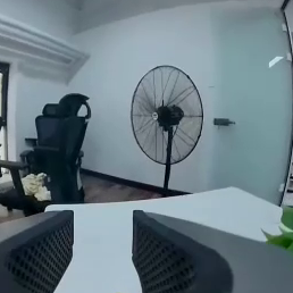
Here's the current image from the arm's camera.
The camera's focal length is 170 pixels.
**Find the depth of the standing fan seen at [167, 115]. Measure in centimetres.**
I'd say 137.6 centimetres.

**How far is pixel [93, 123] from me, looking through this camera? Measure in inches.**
About 103.1 inches.

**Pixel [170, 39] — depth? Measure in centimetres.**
Close to 200.7 centimetres.

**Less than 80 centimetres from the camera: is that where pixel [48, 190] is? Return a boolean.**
false

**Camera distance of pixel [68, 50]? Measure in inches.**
85.6 inches or so.

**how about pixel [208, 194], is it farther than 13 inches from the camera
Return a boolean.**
true

